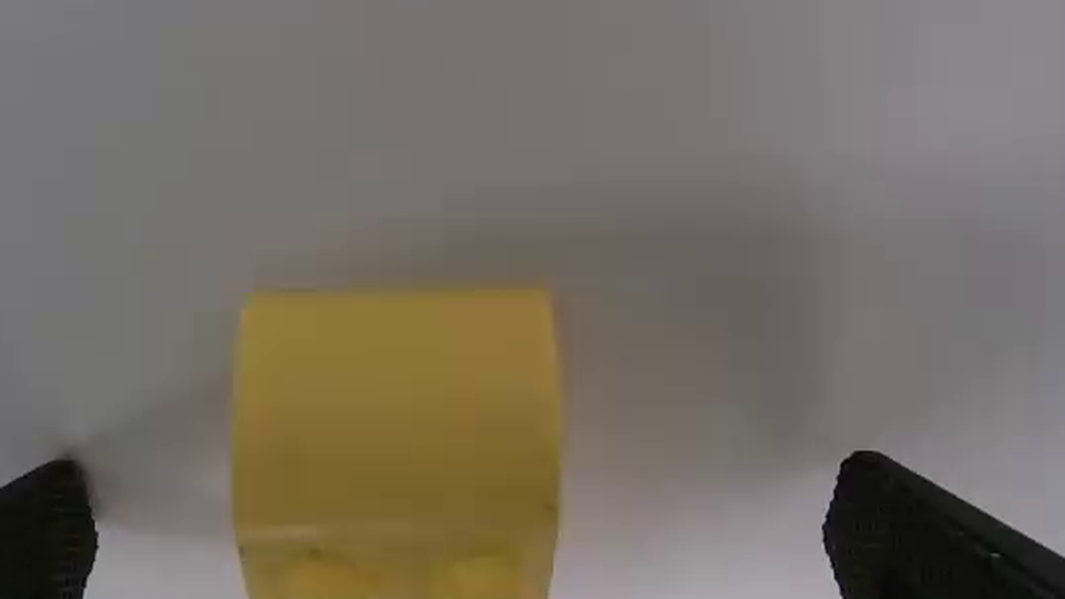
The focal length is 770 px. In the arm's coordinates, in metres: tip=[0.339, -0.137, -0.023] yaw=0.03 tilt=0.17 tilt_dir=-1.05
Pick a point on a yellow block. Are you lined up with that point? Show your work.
Yellow block: pixel (398, 422)
Where the gripper would land: (463, 500)
Offset right in the image ≈ -0.006 m
Offset up in the image ≈ 0.021 m
Image right, in the arm's axes = (cos(yaw), sin(yaw)) = (cos(0.03), sin(0.03)) = (1.000, 0.030)
Image up, in the arm's axes = (-sin(yaw), cos(yaw)) = (-0.030, 1.000)
Move = offset right · image right + offset up · image up = -0.006 · (1.000, 0.030) + 0.021 · (-0.030, 1.000) = (-0.007, 0.021) m
Goal = tip + move = (0.339, -0.137) + (-0.007, 0.021) = (0.332, -0.116) m
Distance to move = √((-0.007)² + 0.021²) = 0.022 m
Lined up (within 0.02 m)? 0.022 ≥ 0.02, so no
